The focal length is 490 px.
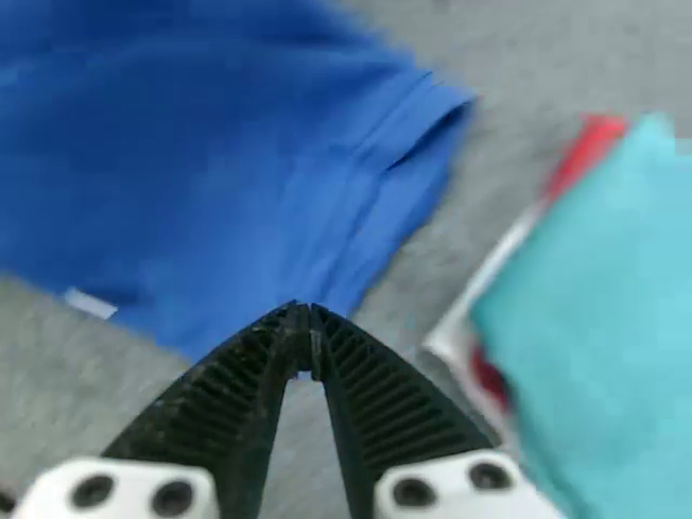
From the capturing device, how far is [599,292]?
0.625 ft

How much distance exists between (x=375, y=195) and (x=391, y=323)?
63mm

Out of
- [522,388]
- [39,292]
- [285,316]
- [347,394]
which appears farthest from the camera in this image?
[39,292]

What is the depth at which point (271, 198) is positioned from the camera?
0.706 ft

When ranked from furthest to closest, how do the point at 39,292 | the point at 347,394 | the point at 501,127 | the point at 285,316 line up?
1. the point at 501,127
2. the point at 39,292
3. the point at 285,316
4. the point at 347,394

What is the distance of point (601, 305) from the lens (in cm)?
19.1

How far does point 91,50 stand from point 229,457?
0.176 meters

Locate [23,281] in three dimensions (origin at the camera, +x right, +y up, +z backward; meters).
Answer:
(-0.128, -0.012, -0.198)

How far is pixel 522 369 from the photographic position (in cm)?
17.4

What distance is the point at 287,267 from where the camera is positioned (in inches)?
8.70

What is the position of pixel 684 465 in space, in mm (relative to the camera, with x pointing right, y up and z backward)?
(147, -91, -208)

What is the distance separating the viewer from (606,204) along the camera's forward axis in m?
0.195

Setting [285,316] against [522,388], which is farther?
[522,388]

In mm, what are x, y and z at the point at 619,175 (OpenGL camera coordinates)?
(113, 31, -199)

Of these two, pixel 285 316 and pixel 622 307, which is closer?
pixel 285 316

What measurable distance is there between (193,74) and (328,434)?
0.569ft

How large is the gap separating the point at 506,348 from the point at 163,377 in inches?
5.68

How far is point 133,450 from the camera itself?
81mm

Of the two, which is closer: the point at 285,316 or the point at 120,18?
the point at 285,316

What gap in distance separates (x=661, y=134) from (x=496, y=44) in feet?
0.267

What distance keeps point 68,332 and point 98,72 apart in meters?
0.106

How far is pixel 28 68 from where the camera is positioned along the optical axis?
0.189 metres

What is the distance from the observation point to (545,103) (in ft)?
0.788
